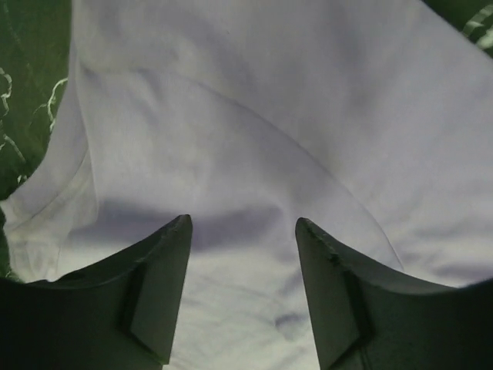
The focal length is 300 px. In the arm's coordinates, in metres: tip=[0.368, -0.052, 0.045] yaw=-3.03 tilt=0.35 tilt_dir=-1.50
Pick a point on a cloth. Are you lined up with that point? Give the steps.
Cloth: at (269, 116)
Where the gripper would land: (243, 194)
Offset right in the image ≈ 0.013 m
Offset up in the image ≈ 0.047 m
Image right, in the arm's axes = (cos(yaw), sin(yaw)) = (cos(-3.03), sin(-3.03)) = (-0.994, -0.111)
Image up, in the arm's axes = (-sin(yaw), cos(yaw)) = (0.111, -0.994)
Move = offset right · image right + offset up · image up = 0.013 · (-0.994, -0.111) + 0.047 · (0.111, -0.994) = (-0.008, -0.048) m
Goal = tip + move = (0.368, -0.052) + (-0.008, -0.048) = (0.360, -0.100) m
Length of the move = √((-0.008)² + (-0.048)²) = 0.049 m
Lined up (within 0.02 m)? 0.049 ≥ 0.02, so no
